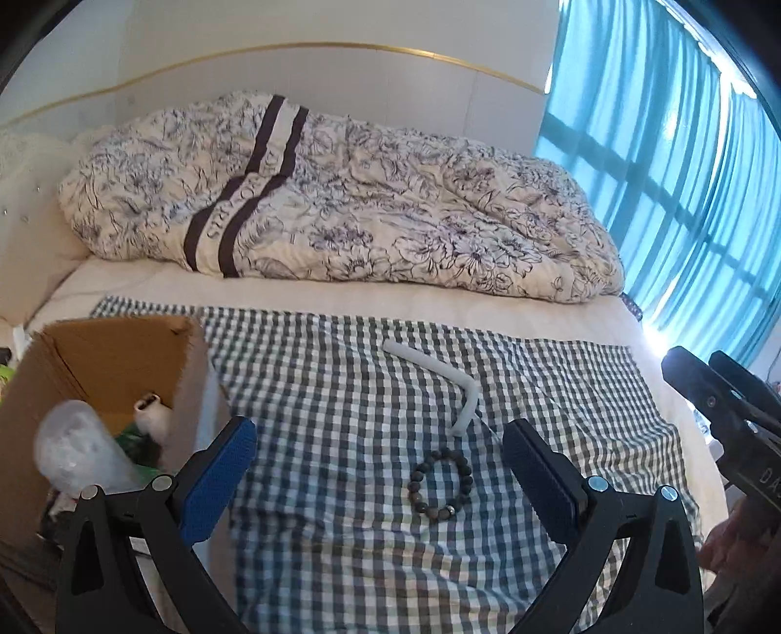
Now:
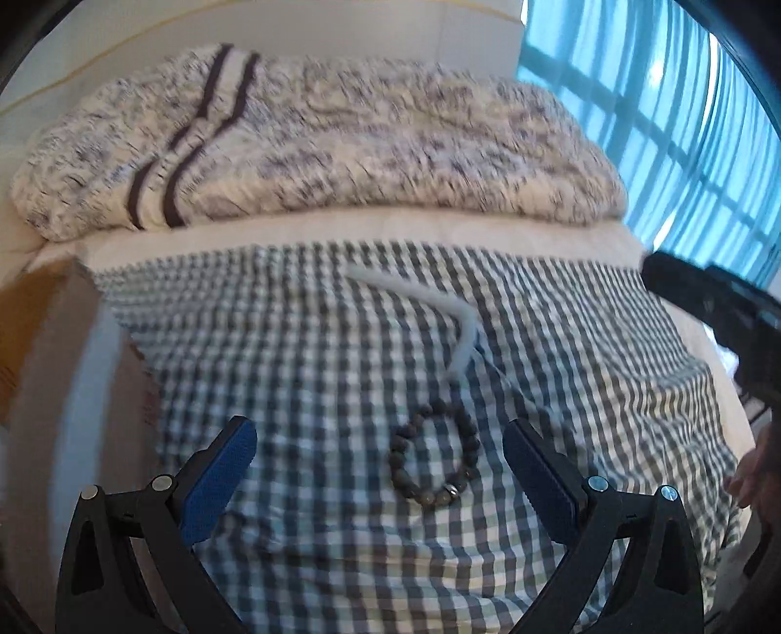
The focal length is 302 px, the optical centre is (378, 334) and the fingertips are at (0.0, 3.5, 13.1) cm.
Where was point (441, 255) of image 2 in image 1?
[456, 337]
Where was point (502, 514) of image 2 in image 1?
[485, 530]
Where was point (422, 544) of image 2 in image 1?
[429, 544]
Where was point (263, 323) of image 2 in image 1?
[317, 379]
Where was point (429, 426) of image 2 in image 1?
[438, 465]
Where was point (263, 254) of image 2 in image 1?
[316, 321]
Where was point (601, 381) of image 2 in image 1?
[571, 441]
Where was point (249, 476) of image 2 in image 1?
[308, 490]
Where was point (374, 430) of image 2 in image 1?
[399, 465]
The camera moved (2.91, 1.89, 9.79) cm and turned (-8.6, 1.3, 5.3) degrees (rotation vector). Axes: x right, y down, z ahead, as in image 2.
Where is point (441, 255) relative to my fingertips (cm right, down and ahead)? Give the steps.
Match in image 1: (456, 337)
Lens distortion: small
Without the rotation = (456, 337) rotated by (8.6, -1.3, -5.3) degrees = (447, 285)
Shift in y = 285 - 255 = 30 px
Pixels from centre = 285 - 334 = -49 px
Depth = (focal length * move down - pixels from centre * move ahead) / shift = (302 * 1.89 - (-49) * 9.79) / 30 = (570.78 - (-479.71)) / 30 = 1050.49 / 30 = 35.0 cm
Right of the camera ~ 7.5 cm
Down from the camera ~ -9.5 cm
Offset = (right, down, depth) - fingertips = (7.5, -9.5, 35.0) - (0.0, 3.5, 13.1) = (7.5, -13.0, 21.9) cm
Between the fingers? no
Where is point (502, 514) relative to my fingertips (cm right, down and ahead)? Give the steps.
Match in image 1: (485, 530)
Lens distortion: too large to triangulate
Depth ~ 17.7 cm
Right of the camera ~ 9.0 cm
Down from the camera ~ 13.0 cm
Offset = (right, down, depth) - fingertips = (9.0, 13.0, 17.7) - (0.0, 3.5, 13.1) = (9.0, 9.5, 4.6) cm
Between the fingers? no
